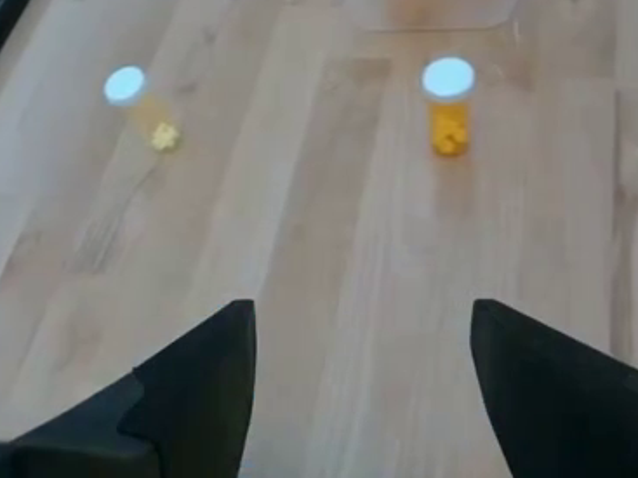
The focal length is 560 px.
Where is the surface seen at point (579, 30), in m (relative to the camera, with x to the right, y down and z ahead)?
(0.168, -0.134, 0.359)

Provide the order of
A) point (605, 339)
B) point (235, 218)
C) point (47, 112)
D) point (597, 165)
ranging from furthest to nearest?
point (47, 112) > point (235, 218) > point (597, 165) > point (605, 339)

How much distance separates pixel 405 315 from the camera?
30.5 centimetres

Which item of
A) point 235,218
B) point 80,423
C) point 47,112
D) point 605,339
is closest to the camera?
point 80,423

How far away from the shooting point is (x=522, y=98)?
347mm

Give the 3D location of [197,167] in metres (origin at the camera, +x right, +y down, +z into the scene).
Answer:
(-0.082, -0.048, 0.380)

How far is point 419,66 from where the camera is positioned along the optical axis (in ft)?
1.231

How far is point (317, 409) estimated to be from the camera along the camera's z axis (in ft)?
0.966

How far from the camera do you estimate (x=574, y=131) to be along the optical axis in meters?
0.330

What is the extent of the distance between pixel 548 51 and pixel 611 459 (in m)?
0.346

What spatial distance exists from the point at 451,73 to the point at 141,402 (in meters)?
0.265

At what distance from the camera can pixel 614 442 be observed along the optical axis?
65 millimetres

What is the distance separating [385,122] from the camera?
36.2cm

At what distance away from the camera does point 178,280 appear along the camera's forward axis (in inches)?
13.61

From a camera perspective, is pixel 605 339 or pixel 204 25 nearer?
pixel 605 339

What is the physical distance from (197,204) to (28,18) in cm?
28.0

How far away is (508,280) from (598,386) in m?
0.240

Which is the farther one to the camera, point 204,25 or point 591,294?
point 204,25

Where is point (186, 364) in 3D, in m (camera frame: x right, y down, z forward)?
(-0.018, 0.017, 0.078)

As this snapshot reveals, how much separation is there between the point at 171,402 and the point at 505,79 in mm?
342

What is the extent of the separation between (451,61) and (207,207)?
0.174m

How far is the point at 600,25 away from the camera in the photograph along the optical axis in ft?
1.170

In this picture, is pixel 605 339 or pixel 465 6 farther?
pixel 465 6
